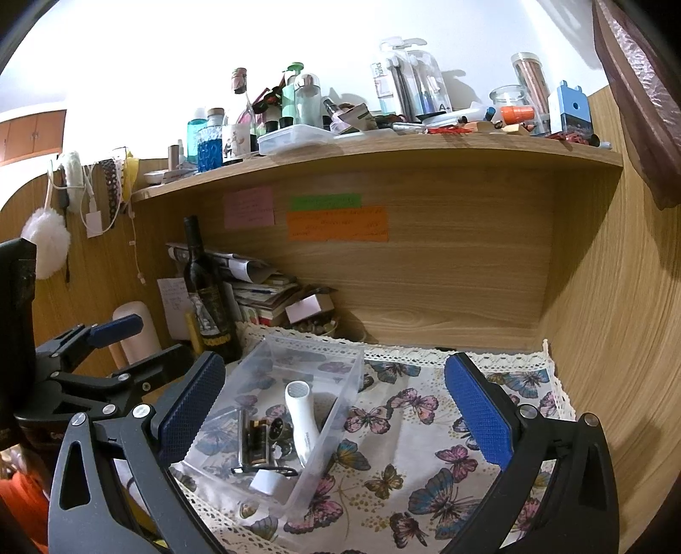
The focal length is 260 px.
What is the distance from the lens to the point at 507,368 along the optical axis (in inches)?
14.03

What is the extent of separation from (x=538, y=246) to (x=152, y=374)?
0.536 meters

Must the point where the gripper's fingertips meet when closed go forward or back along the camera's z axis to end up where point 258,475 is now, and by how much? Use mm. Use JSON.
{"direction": "forward", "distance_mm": 87}

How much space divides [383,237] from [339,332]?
0.220 meters

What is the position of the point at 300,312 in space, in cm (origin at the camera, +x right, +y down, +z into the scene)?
(-6.3, 5.7, 49.6)

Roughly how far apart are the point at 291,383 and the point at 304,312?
0.537 feet

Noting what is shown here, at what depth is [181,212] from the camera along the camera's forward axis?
54.2 cm

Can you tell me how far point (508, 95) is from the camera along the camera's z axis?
0.730 feet

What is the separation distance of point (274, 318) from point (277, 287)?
0.060m

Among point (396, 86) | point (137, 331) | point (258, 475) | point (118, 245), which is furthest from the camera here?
point (118, 245)

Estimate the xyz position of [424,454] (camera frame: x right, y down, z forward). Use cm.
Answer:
(11.1, 20.9, 25.5)

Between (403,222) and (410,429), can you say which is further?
(403,222)

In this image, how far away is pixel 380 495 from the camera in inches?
8.31

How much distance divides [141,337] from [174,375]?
38.8 centimetres

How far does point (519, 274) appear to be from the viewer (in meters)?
0.391

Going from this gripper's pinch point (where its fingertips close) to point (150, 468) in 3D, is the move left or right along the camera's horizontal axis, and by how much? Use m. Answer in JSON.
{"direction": "left", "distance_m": 0.046}

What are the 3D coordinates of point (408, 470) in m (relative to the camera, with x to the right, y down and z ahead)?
(0.087, 0.217, 0.238)

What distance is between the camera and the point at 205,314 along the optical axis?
0.432 meters

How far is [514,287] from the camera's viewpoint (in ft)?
1.316

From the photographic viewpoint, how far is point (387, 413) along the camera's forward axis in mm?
332

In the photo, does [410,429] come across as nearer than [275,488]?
No

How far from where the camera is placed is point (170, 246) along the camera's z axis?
494 millimetres

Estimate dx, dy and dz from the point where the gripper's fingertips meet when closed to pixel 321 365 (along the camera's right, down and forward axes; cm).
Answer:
(-2.3, 10.8, 31.6)

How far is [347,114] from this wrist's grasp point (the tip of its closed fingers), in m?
0.207

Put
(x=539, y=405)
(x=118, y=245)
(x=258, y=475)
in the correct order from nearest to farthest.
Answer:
(x=258, y=475)
(x=539, y=405)
(x=118, y=245)

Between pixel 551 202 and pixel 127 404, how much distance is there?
0.565 meters

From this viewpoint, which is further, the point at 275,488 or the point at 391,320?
the point at 391,320
